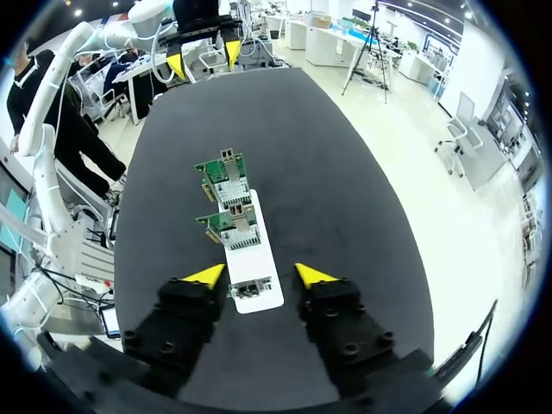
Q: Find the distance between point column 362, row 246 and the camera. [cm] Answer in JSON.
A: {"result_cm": 30.2}
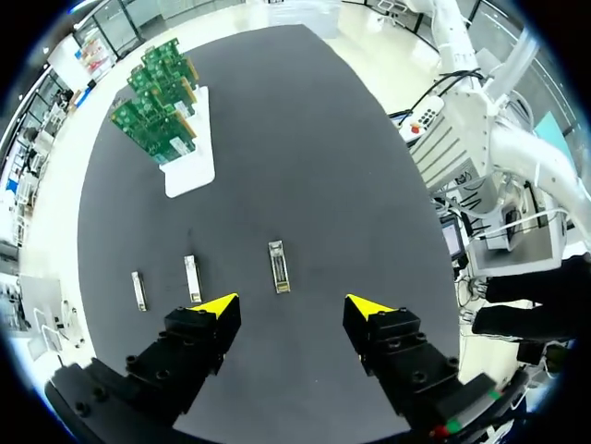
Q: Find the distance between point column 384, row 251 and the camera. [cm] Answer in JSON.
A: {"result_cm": 21.9}
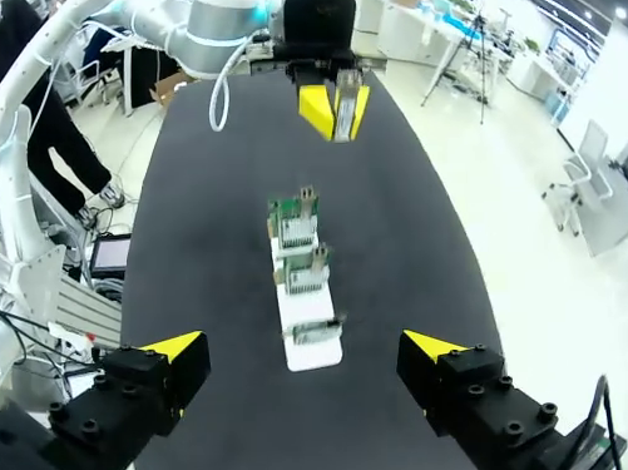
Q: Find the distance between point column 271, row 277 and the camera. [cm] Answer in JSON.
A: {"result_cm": 42.5}
